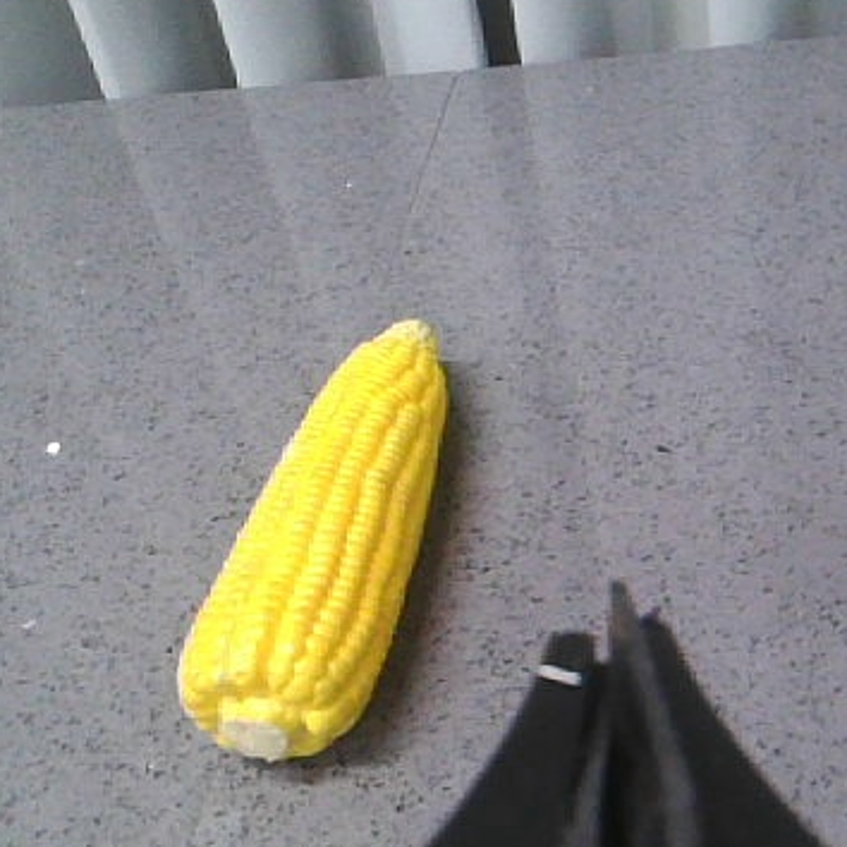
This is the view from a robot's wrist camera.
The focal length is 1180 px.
Q1. In which direction and by how much should the end effector translate sideways to align with the corn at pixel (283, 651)?
A1. left 0.082m

Q2. What advance is still needed to bring the fingertips level with the corn?
A2. 0.159m

